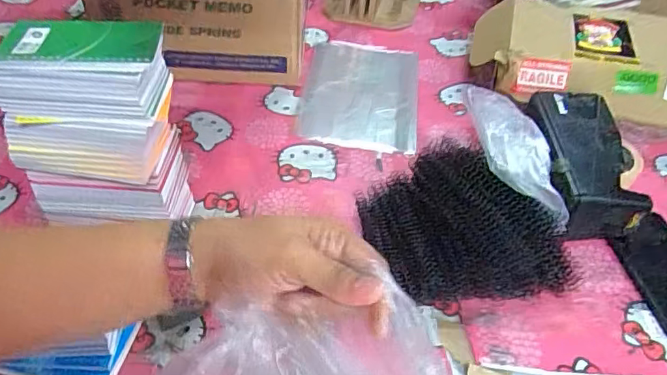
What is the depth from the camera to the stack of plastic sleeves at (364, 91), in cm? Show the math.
Opposite edges: (299, 98), (418, 98)
Real size across the line of sight ≈ 18.4 cm
Size in the image = 418 - 299 = 119 px
Focal length ≈ 510 px
Depth = focal length × real size / size in the image = 510 × 18.4 / 119 = 78.9 cm
